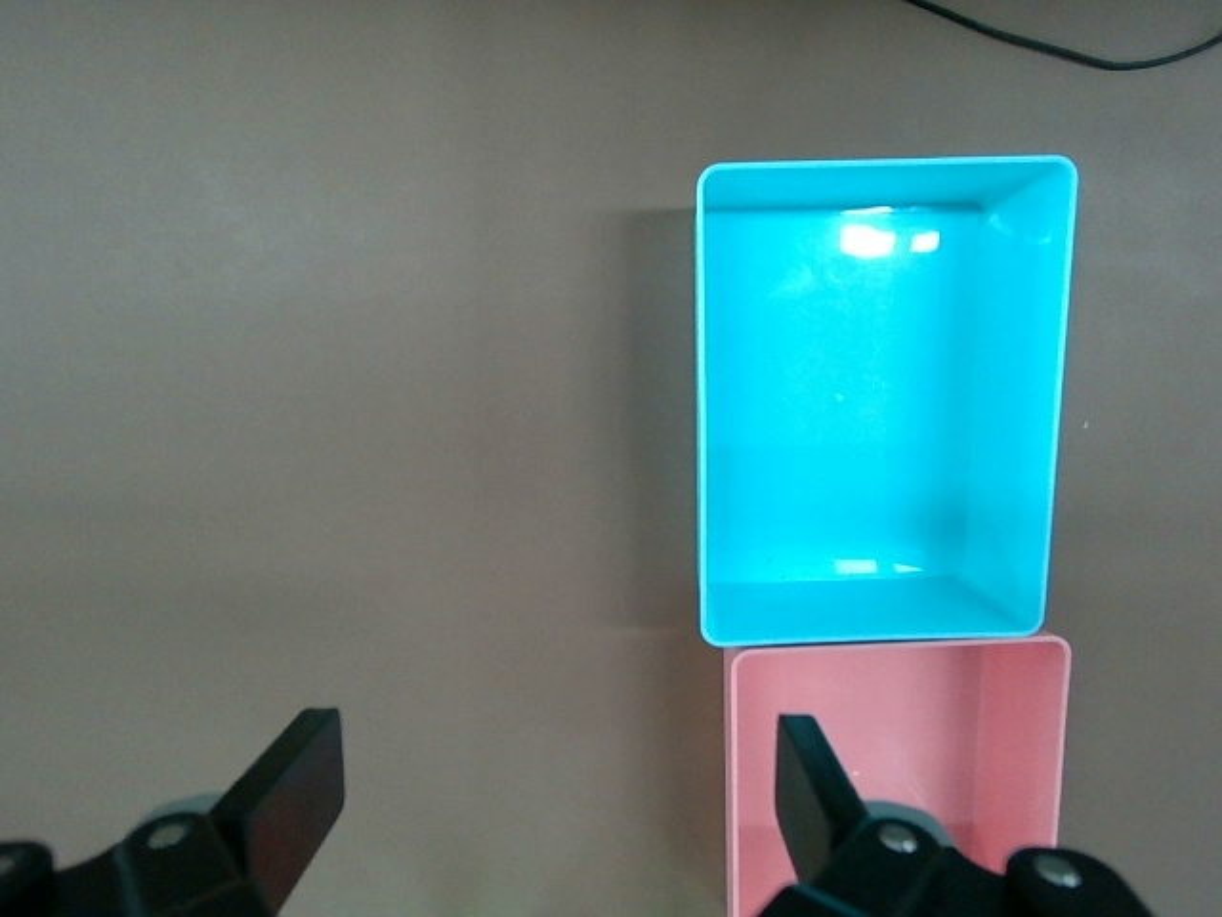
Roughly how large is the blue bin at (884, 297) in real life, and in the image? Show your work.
True size: about 32.0 cm
Opposite edges: (886, 161), (886, 639)
Apparent size = 639 - 161 = 478 px
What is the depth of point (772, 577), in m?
0.605
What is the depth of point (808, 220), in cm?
55.9
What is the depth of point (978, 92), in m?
0.544
